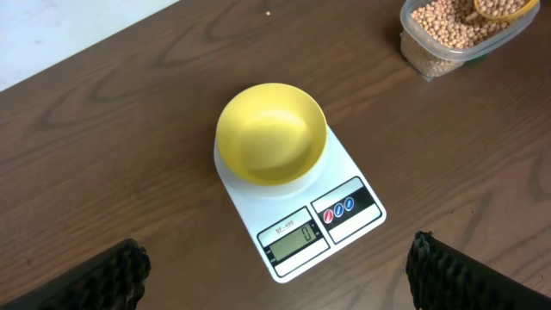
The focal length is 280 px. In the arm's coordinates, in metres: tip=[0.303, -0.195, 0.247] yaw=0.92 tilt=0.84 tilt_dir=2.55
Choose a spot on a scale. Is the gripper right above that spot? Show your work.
Scale: at (297, 232)
Spot straight below the gripper: (289, 264)
Error right in the image ≈ 0.010 m
Error up in the image ≈ 0.035 m
Image right, in the arm's axes = (cos(yaw), sin(yaw)) = (cos(0.92), sin(0.92)) = (0.606, 0.796)
Image up, in the arm's axes = (-sin(yaw), cos(yaw)) = (-0.796, 0.606)
Move = error right * image right + error up * image up = 0.010 * (0.606, 0.796) + 0.035 * (-0.796, 0.606) = (-0.022, 0.029) m
New position = tip + move = (0.303, -0.195) + (-0.022, 0.029) = (0.281, -0.166) m
Length of the move = sqrt((-0.022)^2 + 0.029^2) = 0.036 m
Lined up (within 0.02 m)? 0.036 >= 0.02, so no
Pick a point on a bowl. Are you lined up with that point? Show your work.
Bowl: at (271, 133)
Spot straight below the gripper: (289, 264)
Error right in the image ≈ -0.020 m
Error up in the image ≈ 0.148 m
Image right, in the arm's axes = (cos(yaw), sin(yaw)) = (cos(0.92), sin(0.92)) = (0.606, 0.796)
Image up, in the arm's axes = (-sin(yaw), cos(yaw)) = (-0.796, 0.606)
Move = error right * image right + error up * image up = -0.020 * (0.606, 0.796) + 0.148 * (-0.796, 0.606) = (-0.130, 0.074) m
New position = tip + move = (0.303, -0.195) + (-0.130, 0.074) = (0.173, -0.121) m
Length of the move = sqrt((-0.130)^2 + 0.074^2) = 0.150 m
Lined up (within 0.02 m)? 0.150 >= 0.02, so no
